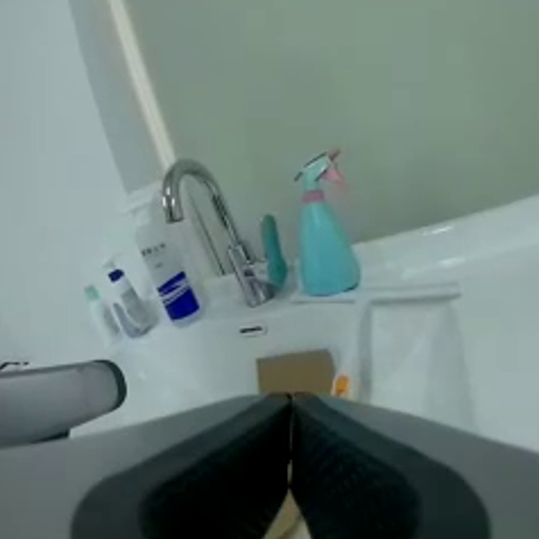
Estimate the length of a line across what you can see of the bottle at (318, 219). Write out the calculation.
Real size ≈ 19.4 cm
Opposite edges: (307, 163), (333, 294)
Size in pixels = √((333 - 307)² + (294 - 163)²) = 134 px
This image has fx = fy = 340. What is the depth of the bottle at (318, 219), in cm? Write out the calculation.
Distance = focal length × real size / size in pixels = 340 × 19.4 / 134 = 49.2 cm
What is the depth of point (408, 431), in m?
0.074
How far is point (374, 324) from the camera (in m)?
0.443
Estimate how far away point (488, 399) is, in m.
0.222
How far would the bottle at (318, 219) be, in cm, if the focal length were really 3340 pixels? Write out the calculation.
Distance = focal length × real size / size in pixels = 3340 × 19.4 / 134 = 483.6 cm
